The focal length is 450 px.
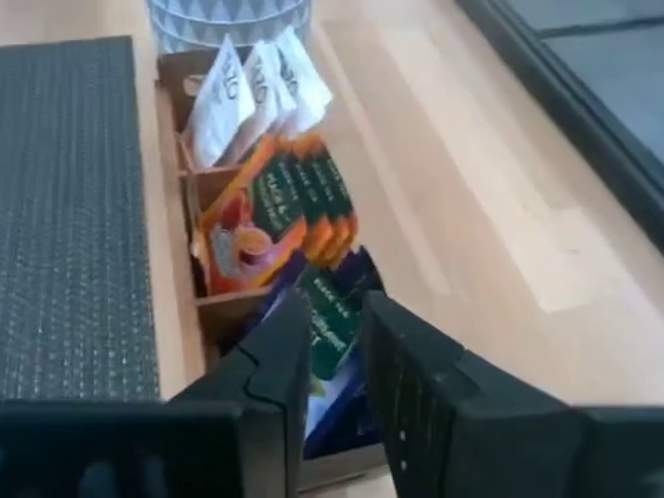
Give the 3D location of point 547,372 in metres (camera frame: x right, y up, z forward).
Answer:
(0.114, -0.066, 0.251)

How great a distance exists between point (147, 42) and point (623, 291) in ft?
1.302

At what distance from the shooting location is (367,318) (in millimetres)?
106

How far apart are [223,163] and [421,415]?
20.5 centimetres

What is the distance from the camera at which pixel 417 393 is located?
7.8 cm

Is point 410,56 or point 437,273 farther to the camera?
point 410,56

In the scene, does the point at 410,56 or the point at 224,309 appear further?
the point at 410,56

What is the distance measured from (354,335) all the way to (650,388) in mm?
190

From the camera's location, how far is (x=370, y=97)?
36.3 centimetres

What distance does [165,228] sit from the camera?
0.270 metres

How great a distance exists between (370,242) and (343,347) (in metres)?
0.134

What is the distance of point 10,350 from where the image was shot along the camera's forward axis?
8.44 inches

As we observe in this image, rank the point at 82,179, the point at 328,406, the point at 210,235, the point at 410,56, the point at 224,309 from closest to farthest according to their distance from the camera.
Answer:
the point at 328,406 → the point at 224,309 → the point at 210,235 → the point at 82,179 → the point at 410,56

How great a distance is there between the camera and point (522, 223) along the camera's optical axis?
309 millimetres

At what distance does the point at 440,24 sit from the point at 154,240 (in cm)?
33.9

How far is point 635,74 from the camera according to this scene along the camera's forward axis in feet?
5.964

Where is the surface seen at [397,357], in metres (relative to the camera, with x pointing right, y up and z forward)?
(0.012, -0.020, 0.085)

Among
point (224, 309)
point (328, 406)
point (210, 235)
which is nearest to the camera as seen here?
point (328, 406)

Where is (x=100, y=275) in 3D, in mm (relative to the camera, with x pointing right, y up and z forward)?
(-132, -15, 246)

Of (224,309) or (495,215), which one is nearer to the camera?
(224,309)

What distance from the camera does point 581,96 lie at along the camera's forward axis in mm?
359

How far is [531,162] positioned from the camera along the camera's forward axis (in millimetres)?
342

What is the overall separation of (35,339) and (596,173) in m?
0.378
